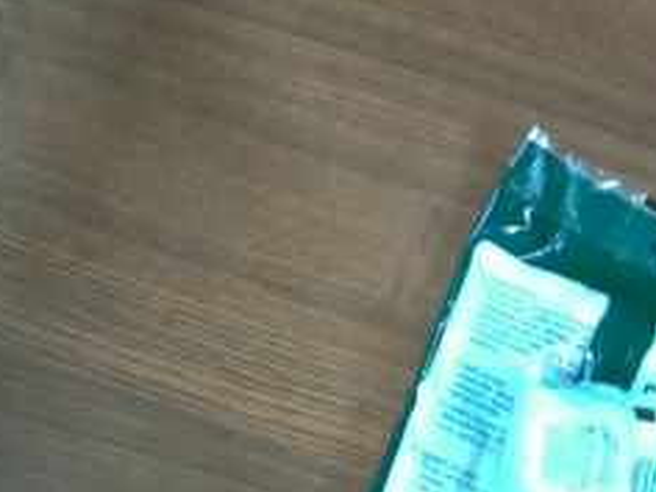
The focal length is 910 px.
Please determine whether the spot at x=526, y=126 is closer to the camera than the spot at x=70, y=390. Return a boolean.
false
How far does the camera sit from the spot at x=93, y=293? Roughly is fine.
31 centimetres
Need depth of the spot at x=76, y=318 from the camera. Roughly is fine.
31 centimetres
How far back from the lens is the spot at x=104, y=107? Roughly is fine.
32 centimetres
